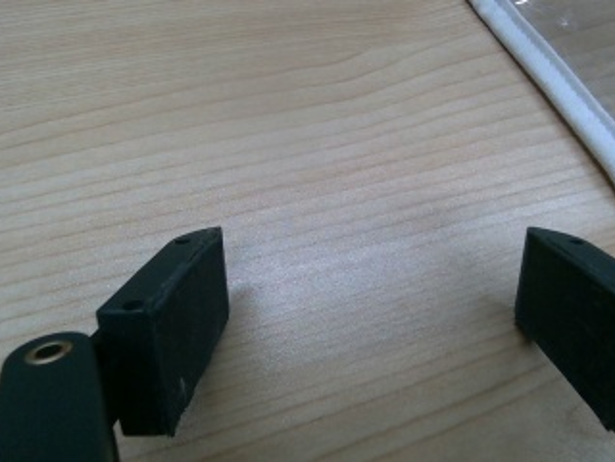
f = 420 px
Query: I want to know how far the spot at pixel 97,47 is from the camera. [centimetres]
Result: 19.6 cm
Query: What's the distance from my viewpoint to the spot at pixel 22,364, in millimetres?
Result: 63 mm
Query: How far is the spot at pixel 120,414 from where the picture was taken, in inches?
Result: 2.8 in
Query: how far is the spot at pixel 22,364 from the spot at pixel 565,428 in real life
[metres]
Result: 0.132 m
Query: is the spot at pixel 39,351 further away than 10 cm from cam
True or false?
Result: false
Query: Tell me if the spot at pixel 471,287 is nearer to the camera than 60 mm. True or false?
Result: false
